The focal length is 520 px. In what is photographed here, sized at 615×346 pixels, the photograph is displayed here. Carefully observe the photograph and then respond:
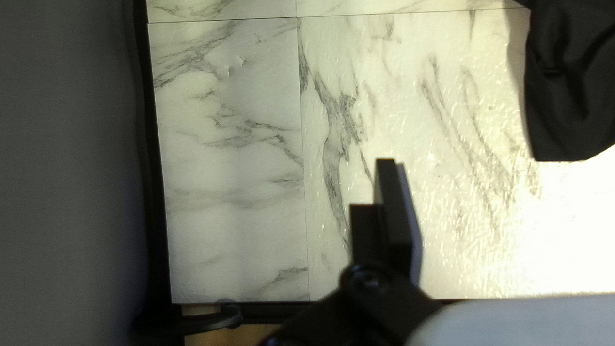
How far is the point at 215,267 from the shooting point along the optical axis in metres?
0.598

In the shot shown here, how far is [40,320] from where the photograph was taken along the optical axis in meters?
0.416

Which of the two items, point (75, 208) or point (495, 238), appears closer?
point (75, 208)

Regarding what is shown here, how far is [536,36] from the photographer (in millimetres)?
521

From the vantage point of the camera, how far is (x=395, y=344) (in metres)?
0.096

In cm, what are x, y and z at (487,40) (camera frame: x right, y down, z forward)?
(18.2, -13.3, 53.4)

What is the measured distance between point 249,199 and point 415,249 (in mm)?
476

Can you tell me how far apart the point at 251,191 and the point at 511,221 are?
281 millimetres

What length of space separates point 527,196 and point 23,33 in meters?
0.484

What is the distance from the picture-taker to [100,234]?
0.504m

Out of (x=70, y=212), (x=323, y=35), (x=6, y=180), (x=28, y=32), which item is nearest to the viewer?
(x=6, y=180)

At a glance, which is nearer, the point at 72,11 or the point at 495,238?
the point at 72,11

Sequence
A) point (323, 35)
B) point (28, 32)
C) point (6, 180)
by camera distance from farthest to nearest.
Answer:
point (323, 35)
point (28, 32)
point (6, 180)

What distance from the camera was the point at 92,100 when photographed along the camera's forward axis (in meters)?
0.500

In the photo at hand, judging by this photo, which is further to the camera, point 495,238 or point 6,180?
point 495,238

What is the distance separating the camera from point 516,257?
0.566m

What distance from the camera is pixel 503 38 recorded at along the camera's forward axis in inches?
20.97

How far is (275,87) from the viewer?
0.561 metres

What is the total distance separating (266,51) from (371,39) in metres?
0.109

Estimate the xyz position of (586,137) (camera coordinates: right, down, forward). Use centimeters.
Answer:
(28.1, -3.5, 52.7)

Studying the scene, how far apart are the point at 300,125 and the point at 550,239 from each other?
0.293m

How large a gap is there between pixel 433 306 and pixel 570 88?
1.621 feet

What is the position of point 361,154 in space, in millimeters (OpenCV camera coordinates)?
(58, -19, 564)
